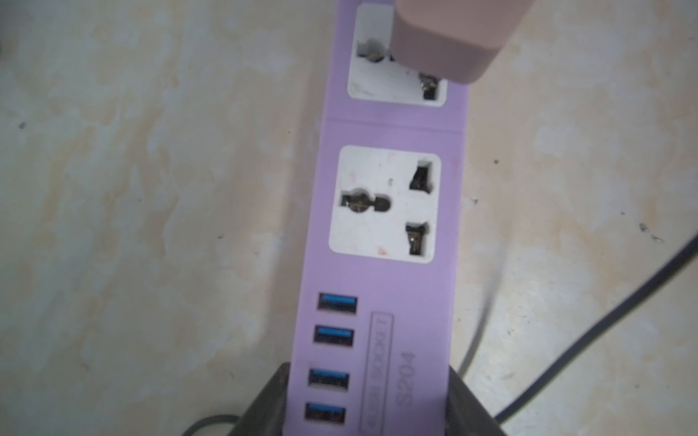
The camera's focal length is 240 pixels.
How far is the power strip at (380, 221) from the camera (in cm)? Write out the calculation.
Real size: about 4.4 cm
Opposite edges: (309, 215), (458, 229)
Apparent size = sqrt((458 - 309)^2 + (229 - 215)^2) = 150 px
Depth = focal length * real size / apparent size = 240 * 4.4 / 150 = 7.0 cm
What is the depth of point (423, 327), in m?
0.069
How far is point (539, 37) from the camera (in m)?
0.112
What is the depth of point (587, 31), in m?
0.112
